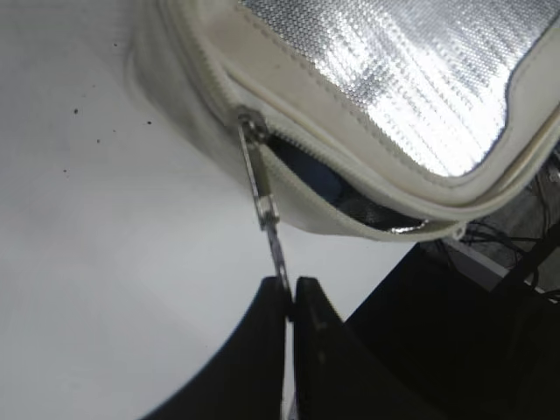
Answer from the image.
Input: Is the cream zipper located at (367, 188) or is the spot at pixel (489, 281) the farther one from the camera?
Output: The spot at pixel (489, 281).
Input: Does the camera see the spot at pixel (291, 125) at a greater distance than the spot at pixel (476, 56)? (yes/no)
Output: No.
Input: How far off is the spot at pixel (114, 55) from whoever took this picture?
Output: 23.0 cm.
Input: I'm trying to tell which is farther from the camera, the spot at pixel (32, 286) or the spot at pixel (410, 52).
Output: The spot at pixel (32, 286).
Input: Estimate how far the cream zipper located at (367, 188) lies from the spot at pixel (489, 281) in the physical scene.
Output: 59.9 cm.
Input: Given 35 cm, is the spot at pixel (45, 221) nearer the camera than that? (yes/no)
Output: Yes.
Input: How long would a straight line from the spot at pixel (291, 125) to the spot at pixel (114, 55) be?
Output: 15.5 cm.
Input: Work out how far the spot at pixel (45, 221) is from the spot at pixel (32, 286).
Output: 3.4 cm.
